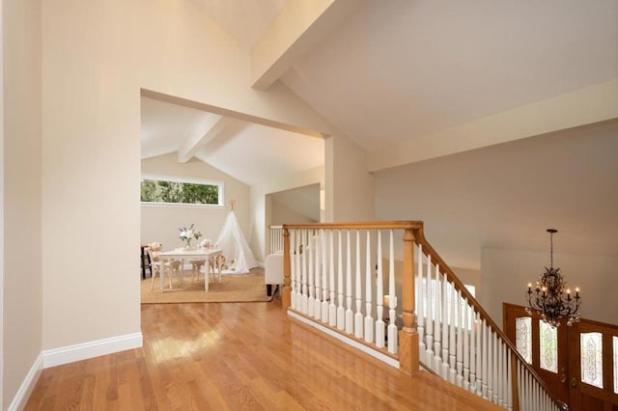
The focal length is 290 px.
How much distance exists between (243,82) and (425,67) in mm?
1853

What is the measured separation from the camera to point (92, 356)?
221 centimetres

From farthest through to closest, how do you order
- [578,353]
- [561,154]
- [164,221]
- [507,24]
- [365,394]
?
[164,221]
[578,353]
[561,154]
[507,24]
[365,394]

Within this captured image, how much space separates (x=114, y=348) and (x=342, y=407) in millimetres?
1867

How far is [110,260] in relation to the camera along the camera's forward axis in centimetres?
233

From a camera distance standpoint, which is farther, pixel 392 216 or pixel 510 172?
pixel 392 216

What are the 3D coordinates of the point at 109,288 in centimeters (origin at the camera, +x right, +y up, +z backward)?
(-159, -66, -232)

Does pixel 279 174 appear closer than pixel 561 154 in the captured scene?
No

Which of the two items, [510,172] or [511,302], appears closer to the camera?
[510,172]

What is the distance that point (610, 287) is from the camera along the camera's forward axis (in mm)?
4246

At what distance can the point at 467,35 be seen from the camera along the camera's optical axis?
7.40 feet

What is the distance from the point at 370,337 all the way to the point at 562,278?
13.4 ft

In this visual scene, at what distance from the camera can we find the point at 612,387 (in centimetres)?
459

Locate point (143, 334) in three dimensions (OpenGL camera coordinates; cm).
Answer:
(-154, -120, -271)

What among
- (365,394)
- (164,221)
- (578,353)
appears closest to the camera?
(365,394)

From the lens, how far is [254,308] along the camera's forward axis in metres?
3.60

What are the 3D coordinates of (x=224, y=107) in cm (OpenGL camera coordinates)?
(-89, 103, -306)

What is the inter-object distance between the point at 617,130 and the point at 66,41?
4.36m

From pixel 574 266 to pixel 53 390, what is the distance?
245 inches

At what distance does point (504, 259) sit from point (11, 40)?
630 cm

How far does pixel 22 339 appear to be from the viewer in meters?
1.69

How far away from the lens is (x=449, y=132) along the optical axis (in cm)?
311

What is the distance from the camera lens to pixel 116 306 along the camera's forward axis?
2.34m
